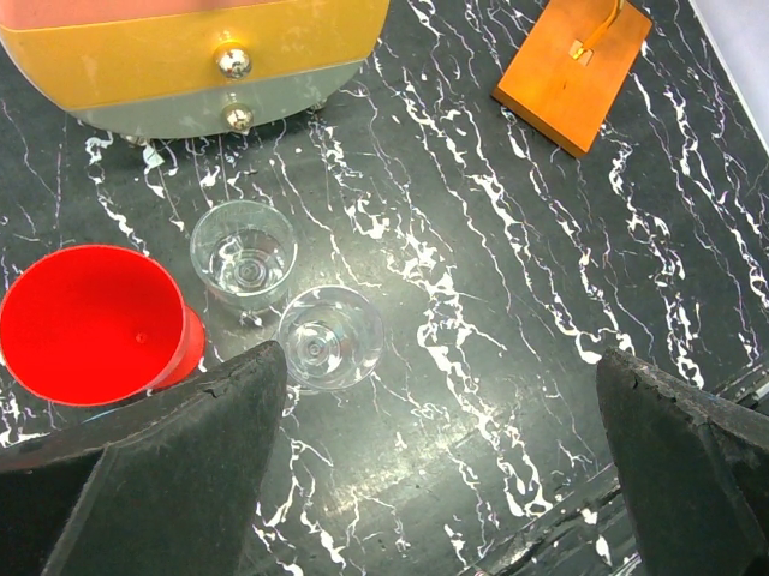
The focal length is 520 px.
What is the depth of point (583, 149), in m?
0.562
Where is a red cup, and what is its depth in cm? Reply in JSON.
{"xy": [102, 336], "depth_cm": 33.6}
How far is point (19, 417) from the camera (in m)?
0.381
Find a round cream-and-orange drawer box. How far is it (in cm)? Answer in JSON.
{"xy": [162, 69], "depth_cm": 33.0}
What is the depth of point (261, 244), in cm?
38.0
